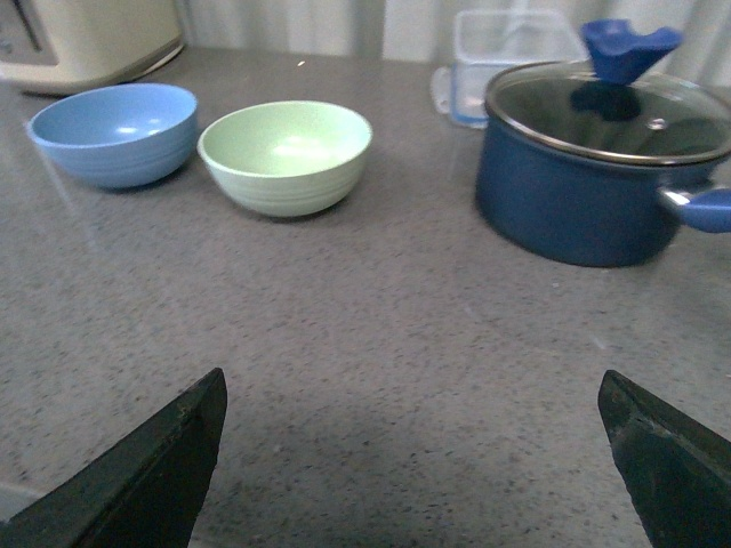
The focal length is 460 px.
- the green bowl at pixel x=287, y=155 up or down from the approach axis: down
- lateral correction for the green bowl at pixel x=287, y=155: left
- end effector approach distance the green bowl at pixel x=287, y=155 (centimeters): 33
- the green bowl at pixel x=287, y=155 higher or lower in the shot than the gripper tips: higher
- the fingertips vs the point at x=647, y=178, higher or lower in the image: lower
